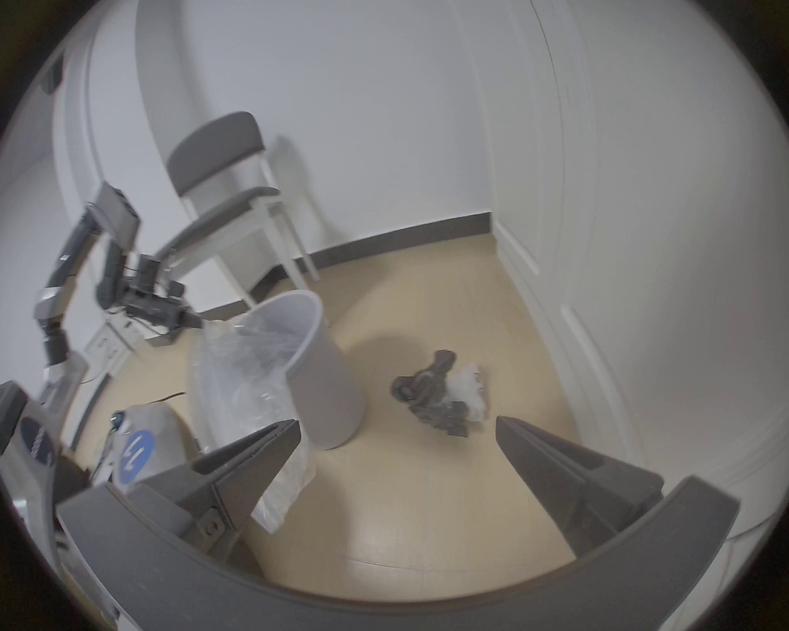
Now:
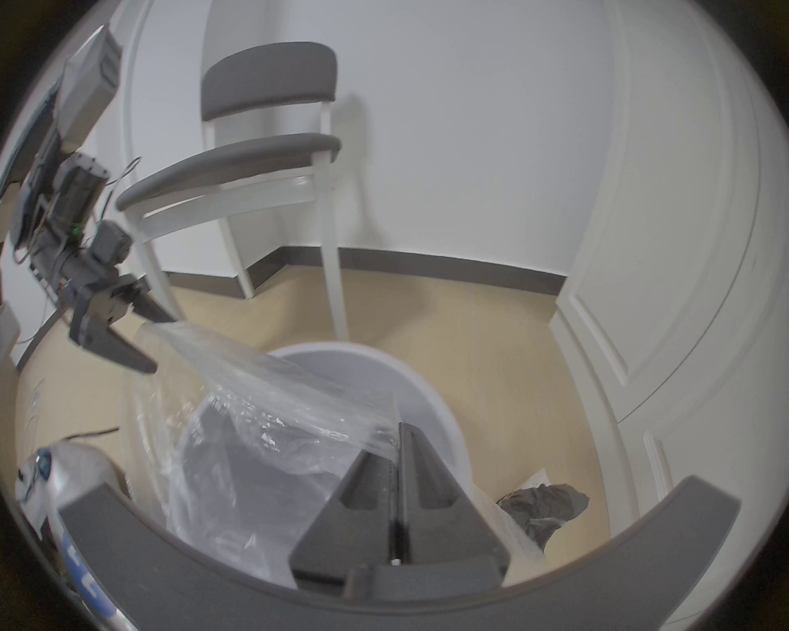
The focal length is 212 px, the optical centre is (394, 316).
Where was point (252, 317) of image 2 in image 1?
hidden
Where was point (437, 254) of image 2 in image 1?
[389, 231]
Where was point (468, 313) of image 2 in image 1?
[420, 269]
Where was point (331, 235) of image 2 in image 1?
[280, 243]
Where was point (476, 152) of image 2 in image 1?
[384, 140]
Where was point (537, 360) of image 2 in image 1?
[481, 286]
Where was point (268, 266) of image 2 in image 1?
[265, 286]
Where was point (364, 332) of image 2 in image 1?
[339, 306]
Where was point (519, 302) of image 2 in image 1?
[469, 247]
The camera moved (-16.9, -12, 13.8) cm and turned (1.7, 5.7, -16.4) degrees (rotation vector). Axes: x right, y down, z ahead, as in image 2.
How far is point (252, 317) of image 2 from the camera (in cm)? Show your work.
Match in image 1: hidden, so can't triangulate
Depth by eye ~ 60.2 cm
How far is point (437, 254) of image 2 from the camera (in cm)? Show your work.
Match in image 1: (389, 231)
Lens distortion: small
Corrected for the turn = (389, 231) rotated by (-1.7, -5.7, 16.4) degrees = (391, 237)
Shift in x = 391 - 437 = -46 px
Pixels from centre = 391 - 394 = -3 px
Depth = (focal length * move right - pixels from centre * move ahead) / shift = (212 * (-16.9) - (-3) * 13.8) / (-46) = (-3582.8 - (-41.4)) / (-46) = -3541.4 / (-46) = 77.0 cm
